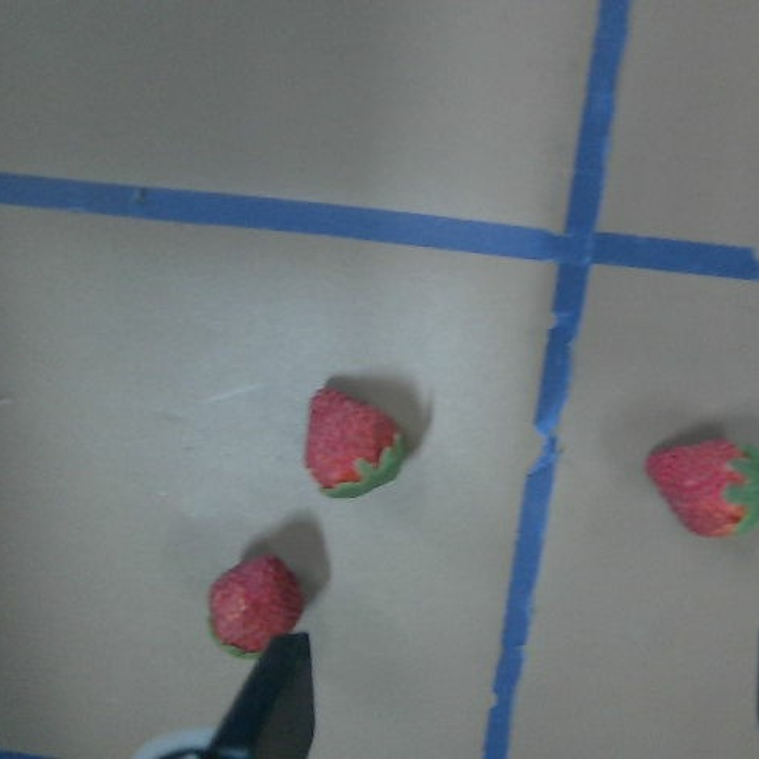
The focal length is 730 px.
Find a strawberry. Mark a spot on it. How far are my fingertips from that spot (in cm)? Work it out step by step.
Where the fingertips would meet: at (531, 646), depth ≈ 16.0 cm
Strawberry: at (717, 483), depth ≈ 22.0 cm
Ahead = object depth - fingertip depth = 22.0 - 16.0 = 6.0 cm
Right of the fingertips ≈ 6.0 cm
Down from the fingertips ≈ -2.8 cm
Total distance = √(ahead² + right² + down²) = √(6.0² + 6.0² + (-2.8)²) = 8.9 cm
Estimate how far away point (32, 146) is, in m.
0.227
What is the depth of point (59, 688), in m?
0.293
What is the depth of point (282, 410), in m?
0.250
